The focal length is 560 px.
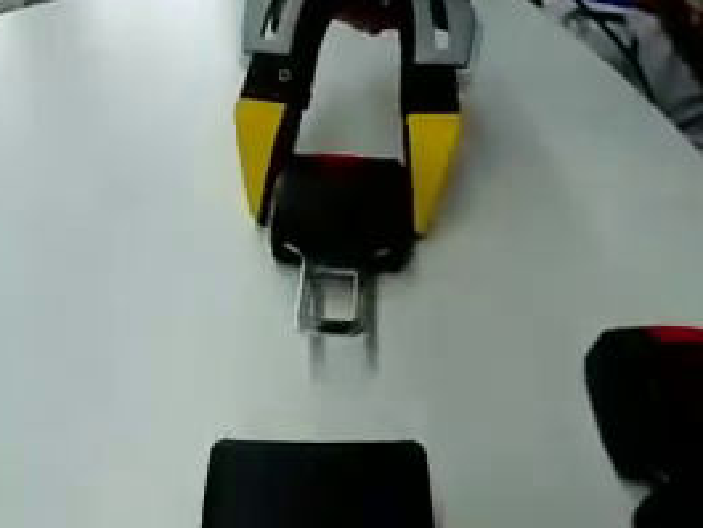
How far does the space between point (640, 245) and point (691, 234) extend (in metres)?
0.040

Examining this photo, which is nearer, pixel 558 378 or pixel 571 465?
pixel 571 465

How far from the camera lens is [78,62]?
37.8cm

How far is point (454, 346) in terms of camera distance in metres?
0.180

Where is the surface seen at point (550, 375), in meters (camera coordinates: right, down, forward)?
(0.066, 0.035, 0.173)

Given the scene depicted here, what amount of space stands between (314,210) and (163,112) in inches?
6.08

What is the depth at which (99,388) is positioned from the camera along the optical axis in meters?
0.160

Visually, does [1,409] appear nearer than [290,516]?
No

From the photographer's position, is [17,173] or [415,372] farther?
[17,173]

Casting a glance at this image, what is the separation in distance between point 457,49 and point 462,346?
0.122 meters

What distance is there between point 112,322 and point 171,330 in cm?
2.2

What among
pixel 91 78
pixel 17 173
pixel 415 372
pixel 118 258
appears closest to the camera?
pixel 415 372

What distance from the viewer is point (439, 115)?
0.213 metres

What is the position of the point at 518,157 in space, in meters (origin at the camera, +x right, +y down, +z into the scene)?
(0.086, -0.056, 0.279)

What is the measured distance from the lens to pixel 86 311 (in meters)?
0.184

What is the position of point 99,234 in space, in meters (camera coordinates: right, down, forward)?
(-0.103, -0.015, 0.216)

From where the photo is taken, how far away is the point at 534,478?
0.145m

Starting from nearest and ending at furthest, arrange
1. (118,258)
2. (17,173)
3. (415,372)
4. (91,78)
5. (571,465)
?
(571,465) → (415,372) → (118,258) → (17,173) → (91,78)

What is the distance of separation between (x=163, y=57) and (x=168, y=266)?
239mm

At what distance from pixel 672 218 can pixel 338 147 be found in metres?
0.173

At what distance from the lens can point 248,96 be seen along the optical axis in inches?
8.62

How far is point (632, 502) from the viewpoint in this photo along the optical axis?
0.139m

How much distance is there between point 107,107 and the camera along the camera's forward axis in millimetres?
309
